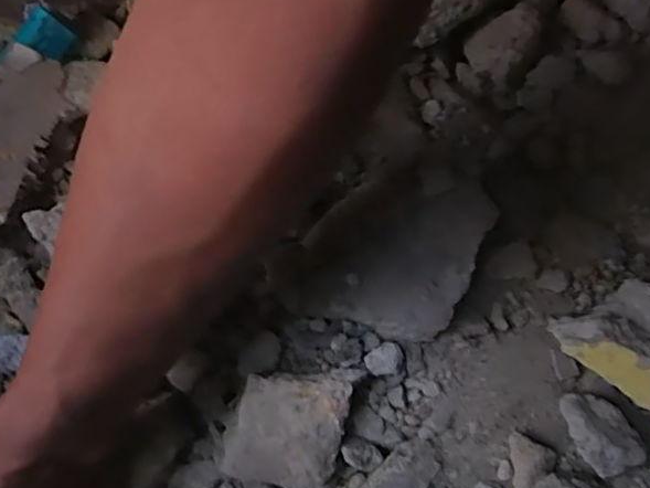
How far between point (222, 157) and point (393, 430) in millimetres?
196

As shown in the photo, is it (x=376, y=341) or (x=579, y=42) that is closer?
(x=376, y=341)

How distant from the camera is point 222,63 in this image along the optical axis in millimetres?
186

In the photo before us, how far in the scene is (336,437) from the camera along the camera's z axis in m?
0.317

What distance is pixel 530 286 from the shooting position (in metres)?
0.347

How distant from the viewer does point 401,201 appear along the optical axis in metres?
0.332

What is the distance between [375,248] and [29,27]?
212 millimetres

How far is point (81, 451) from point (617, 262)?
276mm

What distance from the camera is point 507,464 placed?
1.087 ft

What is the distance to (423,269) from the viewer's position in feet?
1.051

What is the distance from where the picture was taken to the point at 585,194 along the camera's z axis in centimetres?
35.6

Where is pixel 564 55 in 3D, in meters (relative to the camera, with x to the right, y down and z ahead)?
(0.137, -0.108, 0.382)

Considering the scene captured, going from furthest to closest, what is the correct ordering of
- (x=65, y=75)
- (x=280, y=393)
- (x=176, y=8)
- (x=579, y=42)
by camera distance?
(x=579, y=42) → (x=65, y=75) → (x=280, y=393) → (x=176, y=8)

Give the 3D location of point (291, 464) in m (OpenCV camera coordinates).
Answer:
(-0.016, 0.106, 0.321)

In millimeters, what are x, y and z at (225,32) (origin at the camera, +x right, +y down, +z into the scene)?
(-27, -58, 182)

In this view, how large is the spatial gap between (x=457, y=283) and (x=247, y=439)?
0.126 meters

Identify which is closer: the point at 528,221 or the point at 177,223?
the point at 177,223

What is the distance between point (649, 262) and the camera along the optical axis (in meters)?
0.352

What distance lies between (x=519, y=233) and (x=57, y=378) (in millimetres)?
235

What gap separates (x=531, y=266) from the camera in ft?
1.142

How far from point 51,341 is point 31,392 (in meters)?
0.025

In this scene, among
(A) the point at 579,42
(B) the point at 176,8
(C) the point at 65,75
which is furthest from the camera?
(A) the point at 579,42

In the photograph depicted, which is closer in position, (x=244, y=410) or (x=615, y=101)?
(x=244, y=410)
